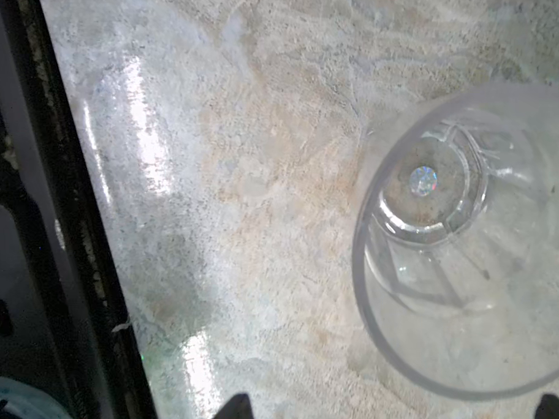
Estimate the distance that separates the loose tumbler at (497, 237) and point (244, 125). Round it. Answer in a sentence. From the loose tumbler at (497, 237) to point (244, 125) it is 13 centimetres.
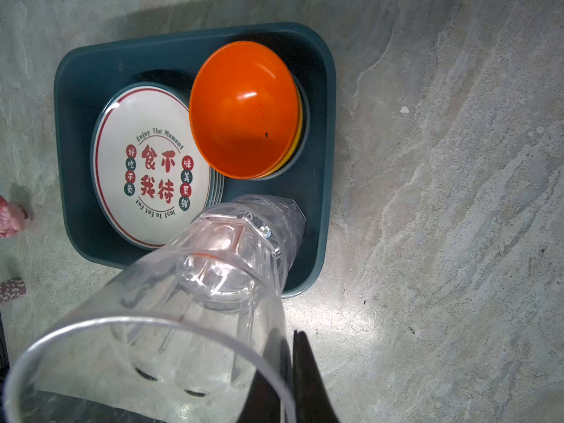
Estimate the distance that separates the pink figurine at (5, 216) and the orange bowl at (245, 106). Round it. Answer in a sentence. From the pink figurine at (5, 216) to the orange bowl at (245, 106) it is 50 centimetres.
